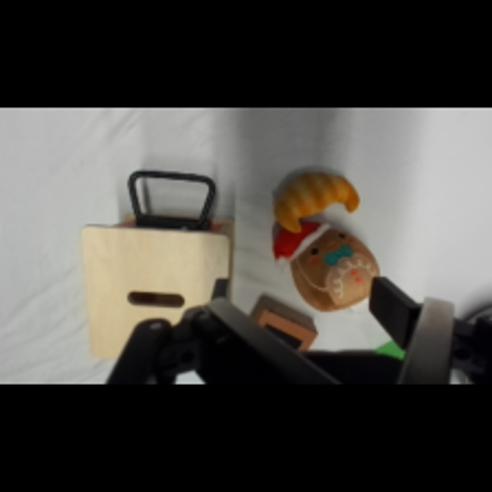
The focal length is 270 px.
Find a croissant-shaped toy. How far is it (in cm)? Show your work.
Location: (317, 194)
Endpoints: (272, 210), (351, 182)
Apparent span = √((351 - 272)² + (210 - 182)²) = 84 px
True span ≈ 11.1 cm
Distance = focal length · true span / apparent span = 270 · 11.1 / 84 = 35.7 cm
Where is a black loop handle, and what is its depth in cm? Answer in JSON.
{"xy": [170, 200], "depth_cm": 37.1}
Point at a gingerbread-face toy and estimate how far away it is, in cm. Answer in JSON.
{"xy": [334, 271], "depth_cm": 32.2}
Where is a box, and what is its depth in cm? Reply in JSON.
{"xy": [154, 288], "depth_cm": 29.0}
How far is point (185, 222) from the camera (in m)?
0.319
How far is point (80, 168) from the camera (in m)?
0.360
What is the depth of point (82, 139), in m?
0.350
